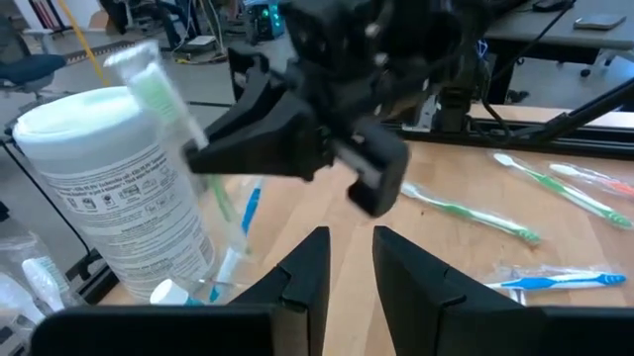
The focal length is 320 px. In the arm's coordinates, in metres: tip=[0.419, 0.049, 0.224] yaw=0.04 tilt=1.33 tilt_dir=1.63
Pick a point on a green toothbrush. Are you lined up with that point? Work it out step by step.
Green toothbrush: at (410, 189)
Going straight down, the gripper lands: below the picture
Offset right in the picture ≈ 0.106 m
Offset up in the picture ≈ 0.301 m
Picture right, in the arm's axes = (cos(yaw), sin(yaw)) = (cos(0.04), sin(0.04)) = (0.999, 0.040)
Picture up, in the arm's axes = (-sin(yaw), cos(yaw)) = (-0.040, 0.999)
Move = offset right · picture right + offset up · picture up = 0.106 · (0.999, 0.040) + 0.301 · (-0.040, 0.999) = (0.094, 0.305) m
New position = tip + move = (0.419, 0.049) + (0.094, 0.305) = (0.513, 0.354) m
Length of the move = √(0.094² + 0.305²) = 0.319 m
Lined up (within 0.02 m)? 0.319 ≥ 0.02, so no
